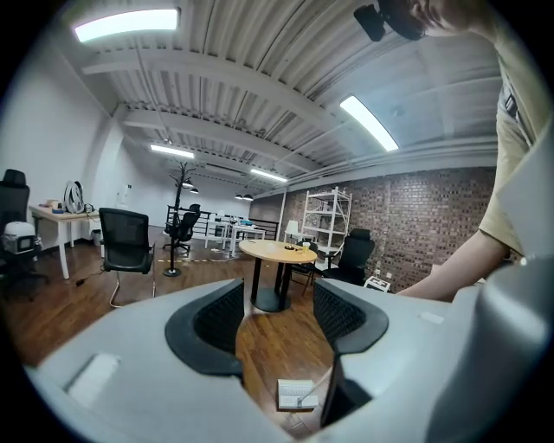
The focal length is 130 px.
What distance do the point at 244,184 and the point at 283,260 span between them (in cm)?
451.1

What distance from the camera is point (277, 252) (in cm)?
142.5

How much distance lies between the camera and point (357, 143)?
6.872 feet

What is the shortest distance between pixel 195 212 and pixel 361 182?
3.72m

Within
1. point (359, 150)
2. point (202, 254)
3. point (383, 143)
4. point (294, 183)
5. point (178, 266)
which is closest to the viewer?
point (383, 143)

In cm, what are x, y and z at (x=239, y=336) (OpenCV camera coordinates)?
(-34.3, 104.7, 89.0)

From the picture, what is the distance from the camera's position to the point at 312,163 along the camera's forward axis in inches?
136.99

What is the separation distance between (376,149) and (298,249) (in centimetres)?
264.6

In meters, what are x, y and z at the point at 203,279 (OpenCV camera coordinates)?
(-1.122, 0.921, 1.704)

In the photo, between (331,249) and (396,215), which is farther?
(331,249)

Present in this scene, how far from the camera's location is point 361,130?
1.81 metres

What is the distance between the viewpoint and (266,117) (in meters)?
2.04

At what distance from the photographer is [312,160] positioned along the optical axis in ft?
11.35

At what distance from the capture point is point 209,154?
368.7cm

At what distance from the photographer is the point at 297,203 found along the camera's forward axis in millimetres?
4681

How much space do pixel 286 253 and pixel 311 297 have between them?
893 mm

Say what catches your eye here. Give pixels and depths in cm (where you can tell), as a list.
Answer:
- coat rack [175, 218]: 160.4 cm
- power strip [298, 394]

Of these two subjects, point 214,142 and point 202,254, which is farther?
point 214,142
